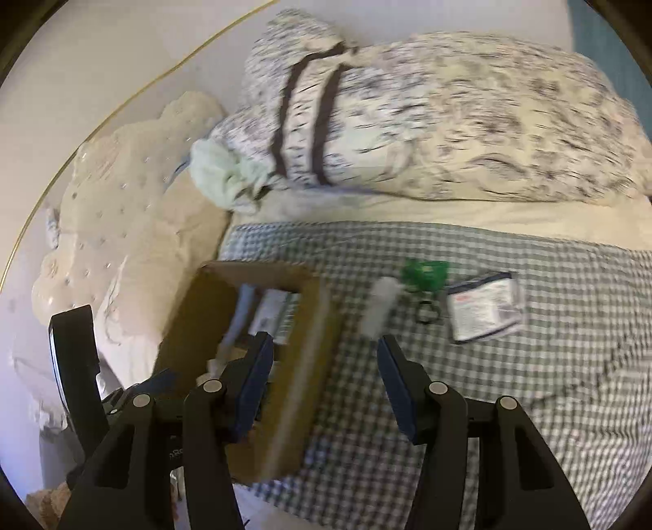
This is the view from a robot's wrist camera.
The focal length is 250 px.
1. Does the surface at (321, 351) lie farther from the camera than the surface at (205, 241)? Return a boolean.
False
2. From the surface at (399, 403), how far is the surface at (321, 351)? Use mm. Roughly is fine.
246 millimeters.
3. Find the real distance, not the image one, between the surface at (205, 241) and the surface at (362, 90). Use mm. Roughly is fine.
509 millimeters.
